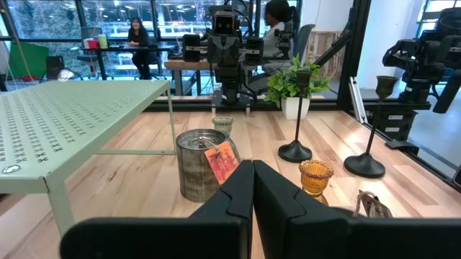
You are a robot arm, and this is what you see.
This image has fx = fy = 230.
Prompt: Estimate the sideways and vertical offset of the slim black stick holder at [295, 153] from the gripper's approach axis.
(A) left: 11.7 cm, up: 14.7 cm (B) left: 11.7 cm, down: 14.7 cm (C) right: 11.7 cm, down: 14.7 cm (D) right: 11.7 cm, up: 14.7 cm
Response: (C) right: 11.7 cm, down: 14.7 cm

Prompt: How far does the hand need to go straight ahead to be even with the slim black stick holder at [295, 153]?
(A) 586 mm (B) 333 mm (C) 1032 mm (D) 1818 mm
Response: (B) 333 mm

